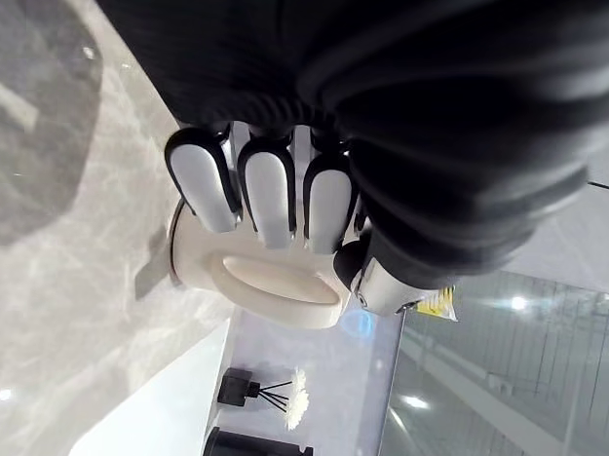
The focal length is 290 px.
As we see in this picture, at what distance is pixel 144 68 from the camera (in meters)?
0.070

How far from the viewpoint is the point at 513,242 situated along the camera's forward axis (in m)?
0.066

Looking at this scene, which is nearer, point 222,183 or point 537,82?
point 537,82

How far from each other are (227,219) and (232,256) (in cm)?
8.2

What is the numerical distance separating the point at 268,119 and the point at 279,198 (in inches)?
1.06

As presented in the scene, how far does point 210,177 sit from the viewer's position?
93 mm

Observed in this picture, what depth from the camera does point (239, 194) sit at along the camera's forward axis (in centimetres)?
10.8

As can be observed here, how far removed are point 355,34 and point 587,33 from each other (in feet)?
0.107

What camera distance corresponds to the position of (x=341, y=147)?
0.273ft

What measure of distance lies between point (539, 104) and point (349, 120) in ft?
0.105

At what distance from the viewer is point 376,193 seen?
0.227ft

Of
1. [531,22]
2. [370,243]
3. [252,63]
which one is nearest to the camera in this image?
[531,22]

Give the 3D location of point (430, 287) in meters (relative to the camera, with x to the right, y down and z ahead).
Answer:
(0.037, 0.018, 0.086)

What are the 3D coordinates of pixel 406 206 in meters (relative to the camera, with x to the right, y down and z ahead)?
(0.023, -0.005, 0.065)

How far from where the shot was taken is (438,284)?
0.083m

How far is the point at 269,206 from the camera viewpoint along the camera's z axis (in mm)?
99

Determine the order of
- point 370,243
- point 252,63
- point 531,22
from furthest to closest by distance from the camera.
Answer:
point 370,243
point 252,63
point 531,22

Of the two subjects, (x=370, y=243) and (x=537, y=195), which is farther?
(x=370, y=243)

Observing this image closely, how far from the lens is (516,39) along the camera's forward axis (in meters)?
0.042

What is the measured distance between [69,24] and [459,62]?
9.4cm

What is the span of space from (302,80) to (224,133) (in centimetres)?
3.5

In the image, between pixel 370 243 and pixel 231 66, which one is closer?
pixel 231 66

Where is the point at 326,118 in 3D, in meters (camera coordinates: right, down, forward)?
(0.006, -0.027, 0.073)
